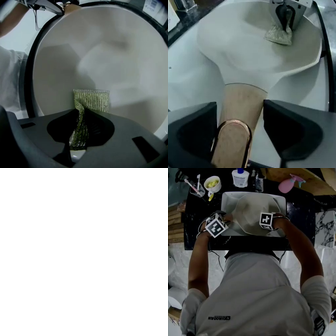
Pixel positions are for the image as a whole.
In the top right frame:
does the pan handle near <240, 102> exceed 7 cm in distance from the camera
Yes
does the point at <225, 104> exceed 4.7 cm in distance from the camera
Yes
does the point at <261, 32> exceed 20 cm in distance from the camera
Yes
does the point at <241, 83> exceed 5.9 cm in distance from the camera
Yes
does the point at <261, 95> exceed 7 cm in distance from the camera
Yes
